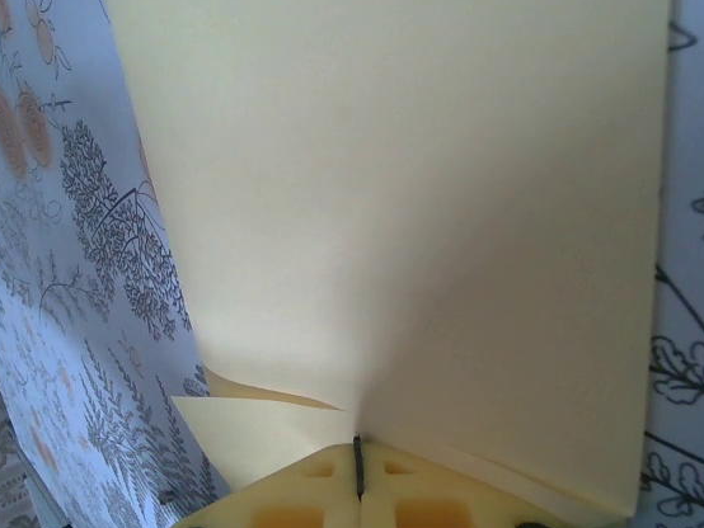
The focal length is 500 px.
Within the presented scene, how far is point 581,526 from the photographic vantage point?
63 millimetres

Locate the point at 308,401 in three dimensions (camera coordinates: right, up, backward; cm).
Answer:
(-0.9, -2.9, -10.3)

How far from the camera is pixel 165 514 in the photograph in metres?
0.203

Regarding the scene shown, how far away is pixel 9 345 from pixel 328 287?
39.4 centimetres

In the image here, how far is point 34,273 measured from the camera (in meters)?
0.245

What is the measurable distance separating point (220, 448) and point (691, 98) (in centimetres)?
13.1

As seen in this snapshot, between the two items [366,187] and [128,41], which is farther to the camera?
[128,41]

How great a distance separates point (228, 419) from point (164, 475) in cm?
8.3

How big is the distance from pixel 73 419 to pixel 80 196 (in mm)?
178

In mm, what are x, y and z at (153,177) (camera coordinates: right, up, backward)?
(-49, 21, -123)

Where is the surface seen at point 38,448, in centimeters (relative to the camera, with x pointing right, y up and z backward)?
(-28.0, -16.5, -43.6)

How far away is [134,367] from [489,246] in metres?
0.153

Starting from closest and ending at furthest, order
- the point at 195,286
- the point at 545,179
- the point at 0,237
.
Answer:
the point at 545,179 < the point at 195,286 < the point at 0,237

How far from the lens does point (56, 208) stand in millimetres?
188

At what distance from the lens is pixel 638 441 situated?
5.5 centimetres

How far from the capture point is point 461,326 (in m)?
0.070

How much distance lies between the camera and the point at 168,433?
0.171 meters

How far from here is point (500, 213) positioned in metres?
0.061

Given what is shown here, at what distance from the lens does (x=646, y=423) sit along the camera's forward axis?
2.13 inches

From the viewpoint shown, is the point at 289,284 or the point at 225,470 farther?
the point at 225,470

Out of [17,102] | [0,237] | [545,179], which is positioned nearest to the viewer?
[545,179]

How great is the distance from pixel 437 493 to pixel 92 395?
0.707 ft

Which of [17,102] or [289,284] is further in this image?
[17,102]
